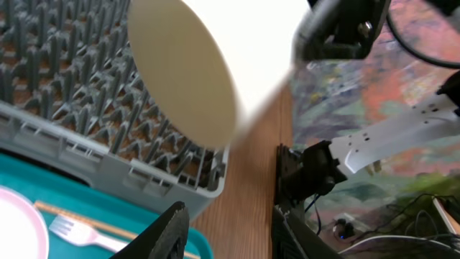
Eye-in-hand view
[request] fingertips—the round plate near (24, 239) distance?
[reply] 30.7 cm
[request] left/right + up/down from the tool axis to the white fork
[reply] left 20.2 cm, then down 17.7 cm
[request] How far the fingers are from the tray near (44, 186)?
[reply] 33.6 cm
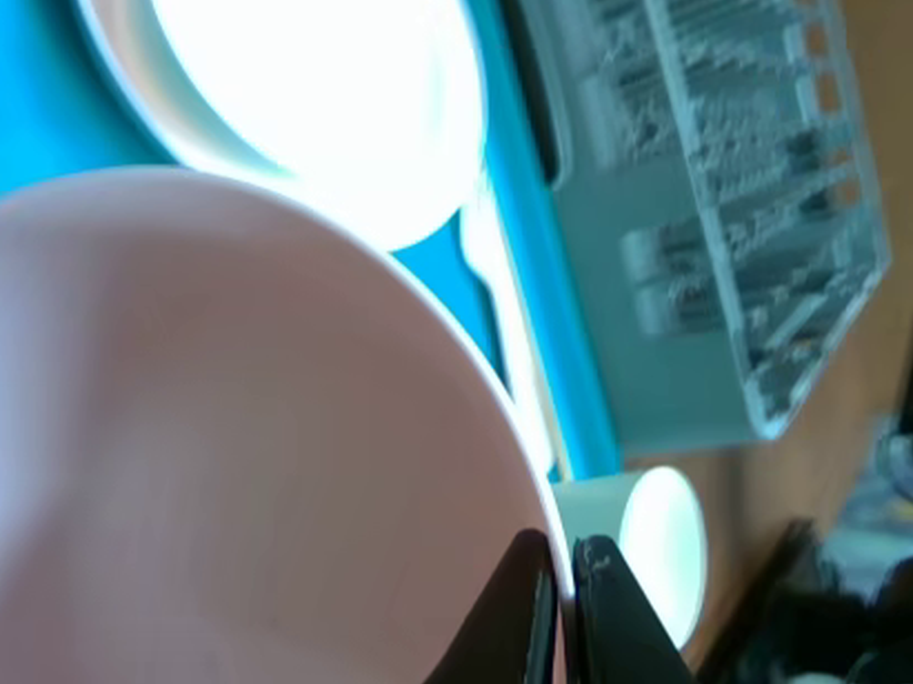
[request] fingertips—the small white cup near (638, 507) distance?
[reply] 21.2 cm
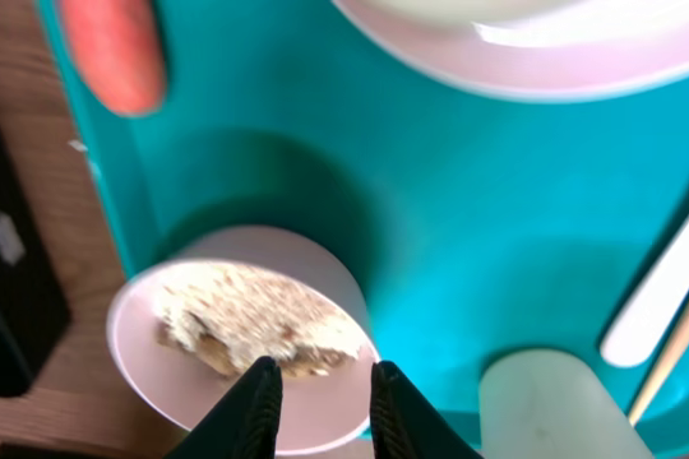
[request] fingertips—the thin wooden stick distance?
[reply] 19.6 cm
